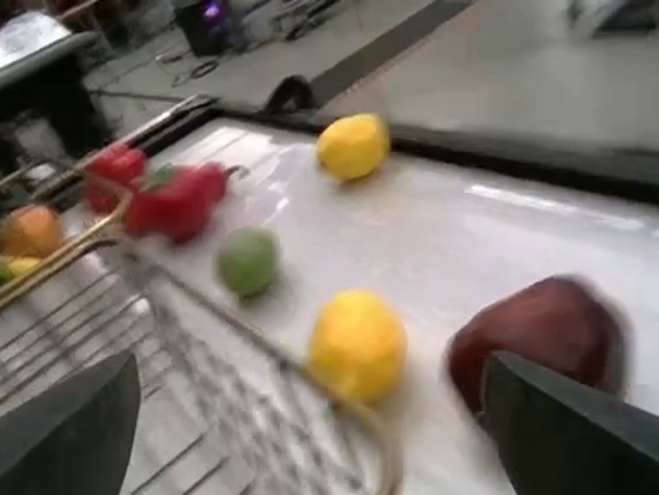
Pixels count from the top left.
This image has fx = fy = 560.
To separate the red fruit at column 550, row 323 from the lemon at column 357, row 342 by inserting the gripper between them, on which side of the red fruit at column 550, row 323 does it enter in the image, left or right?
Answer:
left
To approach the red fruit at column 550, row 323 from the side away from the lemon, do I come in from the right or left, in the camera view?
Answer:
right
